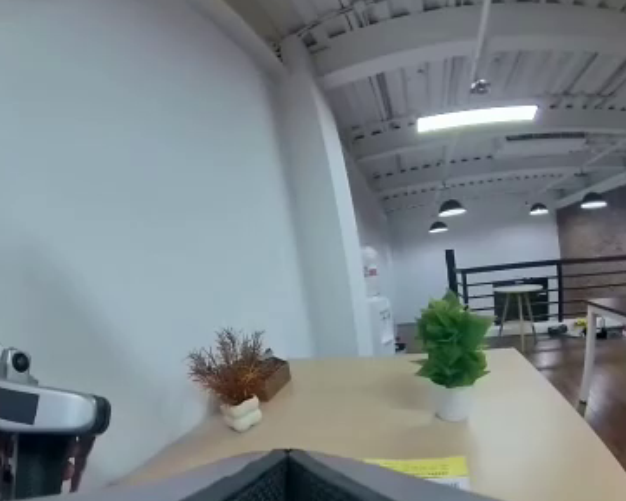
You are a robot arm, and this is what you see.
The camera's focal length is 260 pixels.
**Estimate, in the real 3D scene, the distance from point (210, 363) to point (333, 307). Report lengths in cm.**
approx. 111.3 centimeters

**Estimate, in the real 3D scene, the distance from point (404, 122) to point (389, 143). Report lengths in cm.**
approx. 35.6 centimeters

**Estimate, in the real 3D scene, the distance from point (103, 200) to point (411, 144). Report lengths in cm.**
approx. 372.5 centimeters

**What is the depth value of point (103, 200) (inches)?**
approx. 22.1 inches

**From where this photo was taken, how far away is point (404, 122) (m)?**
approx. 3.379 meters

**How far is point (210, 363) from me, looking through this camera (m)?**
approx. 0.575 meters

